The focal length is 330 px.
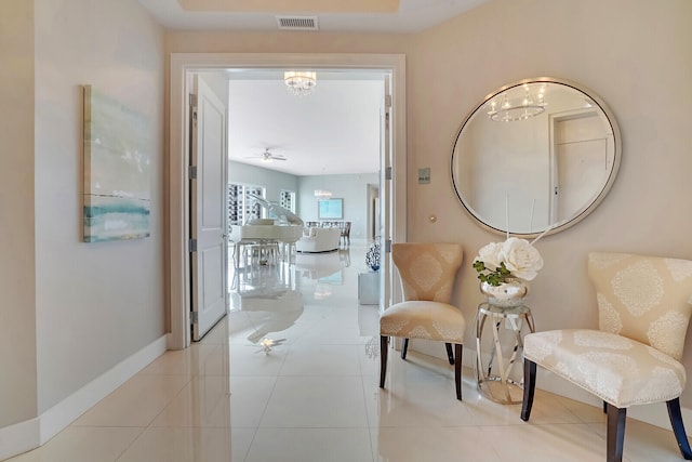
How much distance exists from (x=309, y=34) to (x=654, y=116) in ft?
7.58

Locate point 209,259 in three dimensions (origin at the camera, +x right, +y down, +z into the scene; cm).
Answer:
(-125, 26, 302)

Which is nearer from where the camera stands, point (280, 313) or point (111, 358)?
point (111, 358)

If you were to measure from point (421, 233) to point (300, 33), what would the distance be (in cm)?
184

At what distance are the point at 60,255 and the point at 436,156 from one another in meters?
2.40

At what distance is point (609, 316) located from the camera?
1.74m

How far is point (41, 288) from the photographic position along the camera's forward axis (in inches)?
61.0

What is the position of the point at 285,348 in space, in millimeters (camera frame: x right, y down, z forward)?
(-492, 967, 2701)

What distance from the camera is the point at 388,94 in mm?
2768

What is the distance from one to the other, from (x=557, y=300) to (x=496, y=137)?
44.5 inches

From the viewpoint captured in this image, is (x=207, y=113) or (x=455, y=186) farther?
(x=207, y=113)

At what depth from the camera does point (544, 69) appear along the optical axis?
82.3 inches

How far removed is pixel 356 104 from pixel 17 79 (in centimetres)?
424

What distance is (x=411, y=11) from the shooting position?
2.35 m

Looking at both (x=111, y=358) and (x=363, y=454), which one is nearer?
(x=363, y=454)

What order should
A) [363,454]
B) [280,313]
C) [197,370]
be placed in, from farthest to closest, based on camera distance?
1. [280,313]
2. [197,370]
3. [363,454]

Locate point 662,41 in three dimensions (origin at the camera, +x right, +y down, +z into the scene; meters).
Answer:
(1.66, -0.99, 1.72)

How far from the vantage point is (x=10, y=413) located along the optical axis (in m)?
1.48

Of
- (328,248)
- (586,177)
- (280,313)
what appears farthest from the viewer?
(328,248)

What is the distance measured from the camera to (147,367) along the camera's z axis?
2.35 m

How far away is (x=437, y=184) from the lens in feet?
8.25

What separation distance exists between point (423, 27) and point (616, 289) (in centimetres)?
219

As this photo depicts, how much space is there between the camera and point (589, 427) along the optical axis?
1.69 metres
